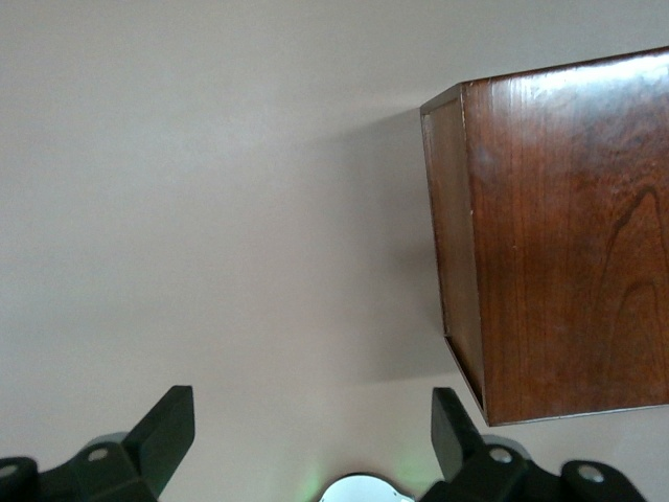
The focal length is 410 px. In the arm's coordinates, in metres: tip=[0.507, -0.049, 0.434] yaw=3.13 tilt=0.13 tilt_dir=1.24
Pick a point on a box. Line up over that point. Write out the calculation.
Box: pixel (564, 241)
Spot straight below the gripper: (343, 233)
Error right in the image ≈ 0.212 m
Error up in the image ≈ 0.024 m
Image right, in the arm's axes = (cos(yaw), sin(yaw)) = (cos(3.13), sin(3.13)) = (-1.000, 0.012)
Image up, in the arm's axes = (-sin(yaw), cos(yaw)) = (-0.012, -1.000)
Move = error right * image right + error up * image up = 0.212 * (-1.000, 0.012) + 0.024 * (-0.012, -1.000) = (-0.212, -0.021) m
Target = tip + move = (0.507, -0.049) + (-0.212, -0.021) = (0.295, -0.070) m
Distance to move = sqrt((-0.212)^2 + (-0.021)^2) = 0.213 m
Lined up before moving (within 0.02 m)? 0.213 >= 0.02, so no
